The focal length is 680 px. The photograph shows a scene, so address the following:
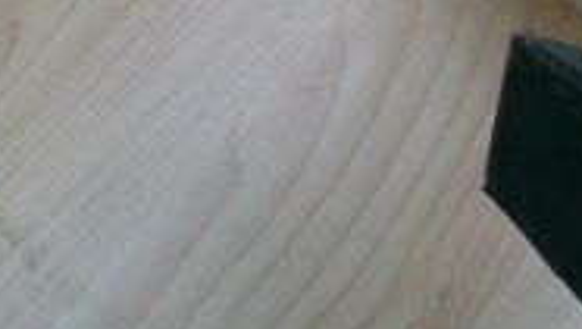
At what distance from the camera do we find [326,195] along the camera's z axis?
8.06 inches

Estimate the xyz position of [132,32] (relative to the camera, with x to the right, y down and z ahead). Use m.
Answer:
(-0.056, -0.047, 0.234)

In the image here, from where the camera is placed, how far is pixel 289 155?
21.0 centimetres

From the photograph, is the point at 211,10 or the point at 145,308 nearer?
the point at 145,308

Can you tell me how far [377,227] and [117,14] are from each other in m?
0.118

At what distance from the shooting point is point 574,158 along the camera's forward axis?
92 millimetres

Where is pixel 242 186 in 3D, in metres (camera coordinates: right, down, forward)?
(-0.015, 0.006, 0.208)

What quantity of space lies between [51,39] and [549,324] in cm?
18.0

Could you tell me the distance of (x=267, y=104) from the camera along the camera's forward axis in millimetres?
218

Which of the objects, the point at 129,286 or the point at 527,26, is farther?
the point at 527,26

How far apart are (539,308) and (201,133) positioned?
0.346ft

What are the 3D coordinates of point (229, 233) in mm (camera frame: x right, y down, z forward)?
(-19, 20, 203)

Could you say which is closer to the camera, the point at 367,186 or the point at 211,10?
the point at 367,186

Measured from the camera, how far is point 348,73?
0.219 m

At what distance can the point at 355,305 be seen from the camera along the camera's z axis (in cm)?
19.3

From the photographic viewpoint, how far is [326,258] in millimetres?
198

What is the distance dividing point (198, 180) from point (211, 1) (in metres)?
0.067

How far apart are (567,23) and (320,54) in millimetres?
75

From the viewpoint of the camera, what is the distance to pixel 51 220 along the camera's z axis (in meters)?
0.209

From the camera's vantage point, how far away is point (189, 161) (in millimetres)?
212

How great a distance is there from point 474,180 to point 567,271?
0.109 m
